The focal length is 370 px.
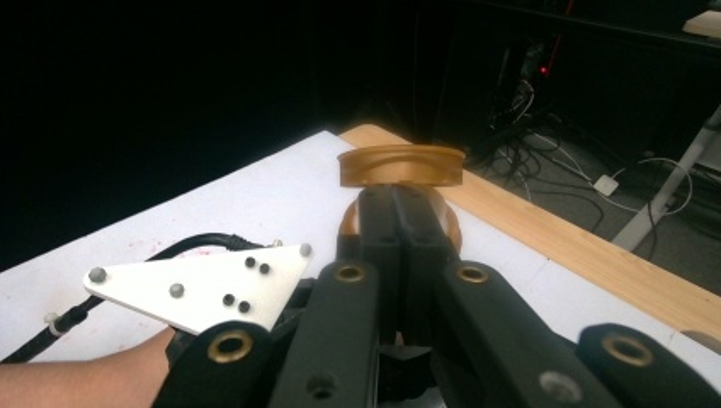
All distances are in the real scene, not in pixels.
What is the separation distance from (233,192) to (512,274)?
365 millimetres

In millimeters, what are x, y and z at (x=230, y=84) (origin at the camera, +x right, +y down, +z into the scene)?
(-279, -258, 795)

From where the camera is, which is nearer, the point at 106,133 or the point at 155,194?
the point at 106,133

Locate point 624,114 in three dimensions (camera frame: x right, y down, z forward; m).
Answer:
(1.074, -0.360, 1.486)

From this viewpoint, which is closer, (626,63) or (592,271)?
(592,271)

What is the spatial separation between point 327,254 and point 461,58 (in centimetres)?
127.5

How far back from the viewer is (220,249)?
1.465 ft

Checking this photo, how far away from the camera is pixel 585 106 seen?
1670 millimetres

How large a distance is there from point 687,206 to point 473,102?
95.3cm

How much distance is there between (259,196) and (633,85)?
1.569 metres

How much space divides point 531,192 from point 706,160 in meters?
0.565

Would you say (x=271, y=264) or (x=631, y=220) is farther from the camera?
(x=631, y=220)

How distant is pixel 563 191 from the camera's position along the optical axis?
5.156 feet

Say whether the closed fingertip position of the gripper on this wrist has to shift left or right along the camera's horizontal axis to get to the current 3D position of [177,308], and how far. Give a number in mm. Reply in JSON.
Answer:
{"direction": "left", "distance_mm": 79}

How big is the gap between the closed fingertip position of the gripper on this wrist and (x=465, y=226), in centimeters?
35.5

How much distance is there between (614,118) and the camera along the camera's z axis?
1537 mm

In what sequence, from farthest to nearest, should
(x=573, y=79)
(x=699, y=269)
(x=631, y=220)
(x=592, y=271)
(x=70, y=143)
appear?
1. (x=573, y=79)
2. (x=631, y=220)
3. (x=699, y=269)
4. (x=70, y=143)
5. (x=592, y=271)

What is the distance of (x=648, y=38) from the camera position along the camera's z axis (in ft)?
2.601

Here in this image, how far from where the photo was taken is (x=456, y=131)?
1636mm

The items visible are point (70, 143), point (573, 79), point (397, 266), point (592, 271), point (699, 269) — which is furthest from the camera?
point (573, 79)

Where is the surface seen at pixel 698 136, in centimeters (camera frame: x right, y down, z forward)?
(112.9, -22.3, 122.6)

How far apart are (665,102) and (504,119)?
1.993ft

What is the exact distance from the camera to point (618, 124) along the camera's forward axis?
5.010ft

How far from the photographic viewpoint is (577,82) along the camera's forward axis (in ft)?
5.496

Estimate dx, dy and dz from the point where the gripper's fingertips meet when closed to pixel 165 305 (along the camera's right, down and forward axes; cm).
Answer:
(-8.3, 3.2, 2.8)

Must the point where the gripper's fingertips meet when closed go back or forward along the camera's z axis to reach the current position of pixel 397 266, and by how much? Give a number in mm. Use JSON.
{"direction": "back", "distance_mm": 32}

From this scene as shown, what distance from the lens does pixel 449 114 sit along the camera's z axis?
1589 mm
